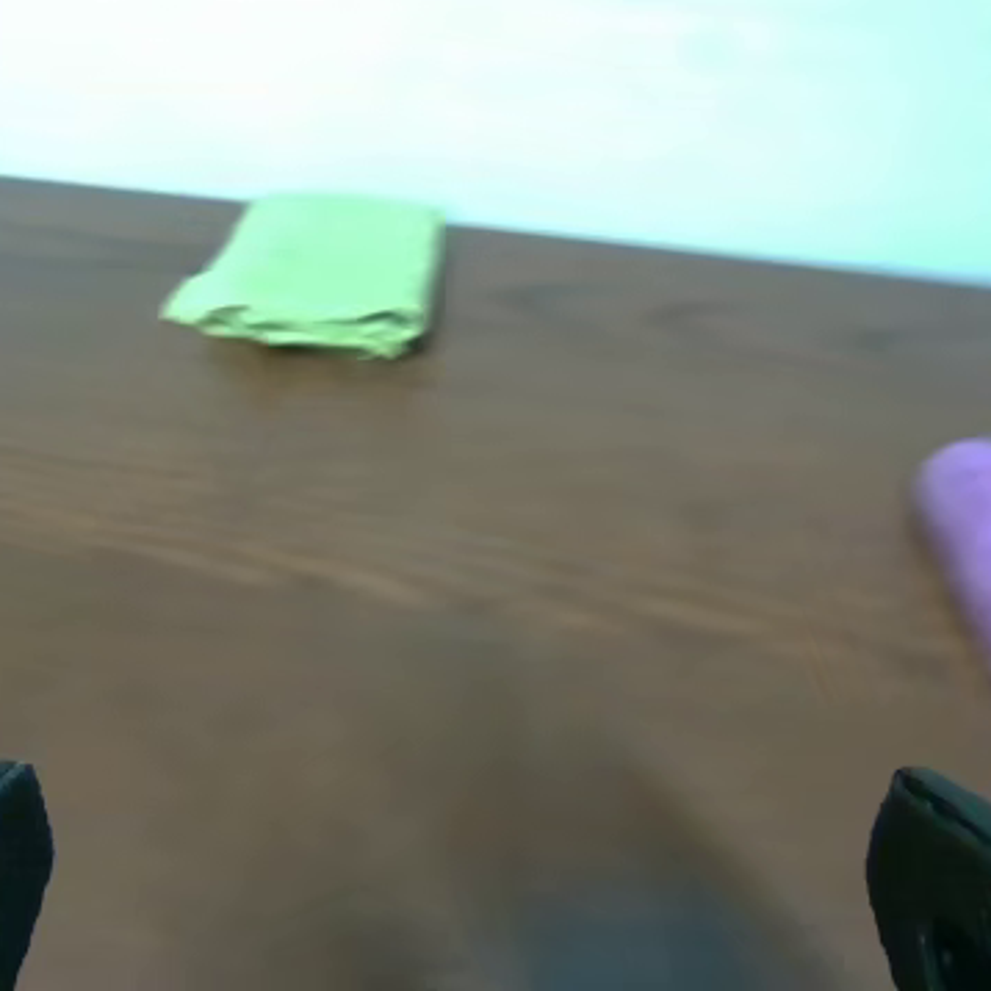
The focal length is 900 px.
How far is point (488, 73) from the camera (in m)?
0.568
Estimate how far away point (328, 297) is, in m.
0.457
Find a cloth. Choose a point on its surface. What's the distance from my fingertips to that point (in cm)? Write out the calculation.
Where the fingertips would meet: pixel (443, 813), depth ~ 9.5 cm
Cloth: pixel (319, 275), depth ~ 46.9 cm
Forward = object depth - fingertip depth = 46.9 - 9.5 = 37.4 cm
Right of the fingertips ~ -6.8 cm
Down from the fingertips ~ -14.8 cm
Total distance = sqrt(forward**2 + right**2 + down**2) = sqrt(37.4**2 + (-6.8)**2 + (-14.8)**2) = 40.8 cm
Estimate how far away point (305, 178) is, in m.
0.625
